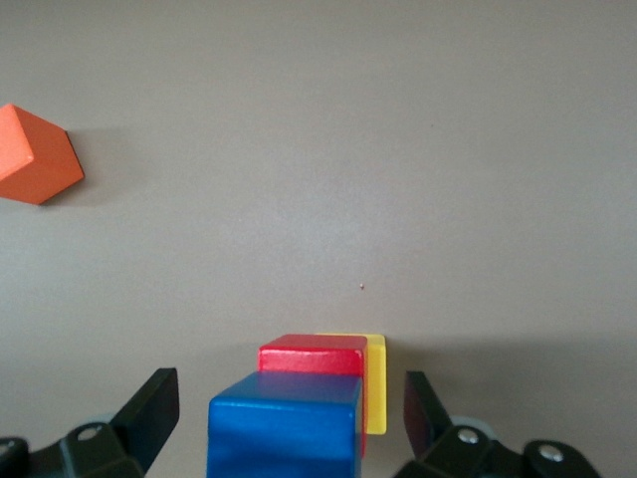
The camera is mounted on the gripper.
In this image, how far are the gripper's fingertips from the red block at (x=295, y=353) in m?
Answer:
approx. 0.015 m
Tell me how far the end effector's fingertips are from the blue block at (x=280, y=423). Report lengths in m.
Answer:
approx. 0.041 m
